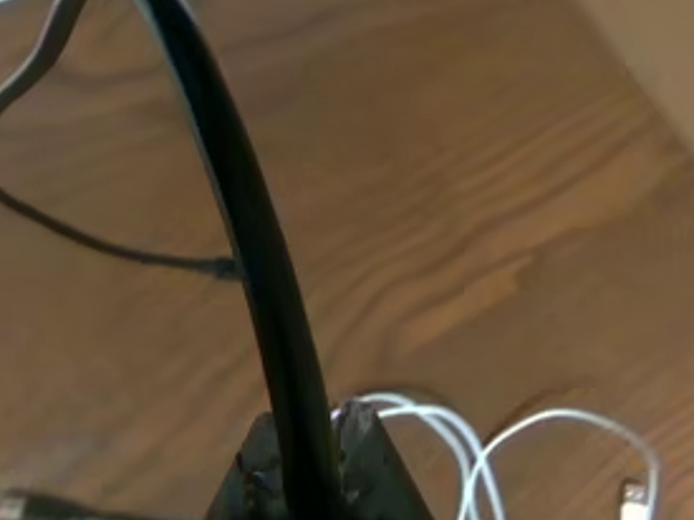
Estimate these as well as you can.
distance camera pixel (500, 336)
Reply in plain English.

21.5 inches or so.

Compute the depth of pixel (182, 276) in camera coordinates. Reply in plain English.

Close to 20.6 inches.

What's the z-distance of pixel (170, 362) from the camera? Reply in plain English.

Its depth is about 19.9 inches.

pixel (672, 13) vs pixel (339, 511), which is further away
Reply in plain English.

That's pixel (672, 13).

